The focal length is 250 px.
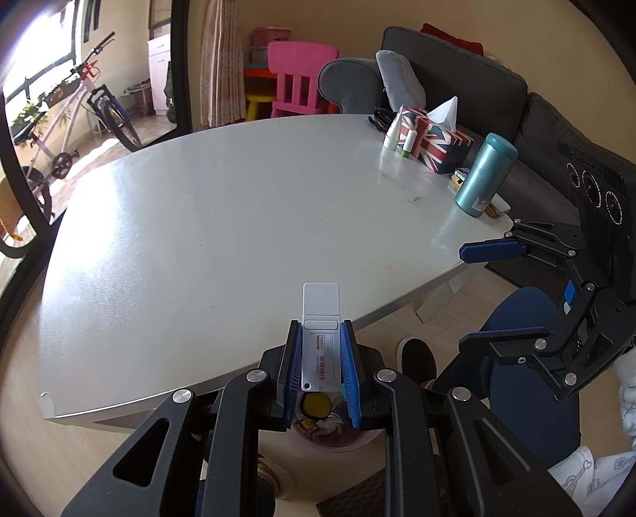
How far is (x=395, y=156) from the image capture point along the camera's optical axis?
1.580ft

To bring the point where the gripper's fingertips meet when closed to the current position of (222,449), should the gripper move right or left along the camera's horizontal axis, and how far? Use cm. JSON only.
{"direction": "left", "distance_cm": 2.5}

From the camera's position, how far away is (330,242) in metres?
0.301

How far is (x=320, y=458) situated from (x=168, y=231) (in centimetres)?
60.7

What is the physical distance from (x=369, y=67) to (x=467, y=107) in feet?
2.127

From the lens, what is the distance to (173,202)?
0.313 meters

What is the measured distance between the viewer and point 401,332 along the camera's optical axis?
2.410ft

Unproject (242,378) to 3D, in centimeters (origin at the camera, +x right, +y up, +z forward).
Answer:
(-2.7, -3.8, 7.6)

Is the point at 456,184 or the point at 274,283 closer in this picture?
the point at 274,283

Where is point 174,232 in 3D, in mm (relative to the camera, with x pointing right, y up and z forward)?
(-194, 49, 279)

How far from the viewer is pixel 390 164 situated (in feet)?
1.488

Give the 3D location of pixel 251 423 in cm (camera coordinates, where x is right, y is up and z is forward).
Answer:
(-2.1, -4.6, 6.0)

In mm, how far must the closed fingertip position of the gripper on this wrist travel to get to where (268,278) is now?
142

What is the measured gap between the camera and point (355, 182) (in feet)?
1.278

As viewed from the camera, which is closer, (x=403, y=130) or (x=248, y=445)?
(x=248, y=445)

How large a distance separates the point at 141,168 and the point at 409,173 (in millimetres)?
546

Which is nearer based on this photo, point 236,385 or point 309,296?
point 236,385

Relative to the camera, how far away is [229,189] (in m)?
0.341

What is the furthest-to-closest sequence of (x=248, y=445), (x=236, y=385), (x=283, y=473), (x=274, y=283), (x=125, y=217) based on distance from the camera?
(x=283, y=473) > (x=125, y=217) > (x=274, y=283) > (x=236, y=385) > (x=248, y=445)

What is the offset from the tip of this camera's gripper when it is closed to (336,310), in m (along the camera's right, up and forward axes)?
(0.008, 0.013, -0.004)

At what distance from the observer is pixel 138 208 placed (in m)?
0.298

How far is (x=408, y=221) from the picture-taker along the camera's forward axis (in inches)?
13.78

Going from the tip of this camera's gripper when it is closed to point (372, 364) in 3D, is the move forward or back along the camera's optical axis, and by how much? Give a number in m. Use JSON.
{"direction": "back", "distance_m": 0.041}

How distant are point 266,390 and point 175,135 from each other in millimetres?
1690

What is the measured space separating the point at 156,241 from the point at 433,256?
0.374 meters

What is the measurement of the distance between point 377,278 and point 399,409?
8.75 inches

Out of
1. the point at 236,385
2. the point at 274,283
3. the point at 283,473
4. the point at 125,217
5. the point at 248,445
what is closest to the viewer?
the point at 248,445
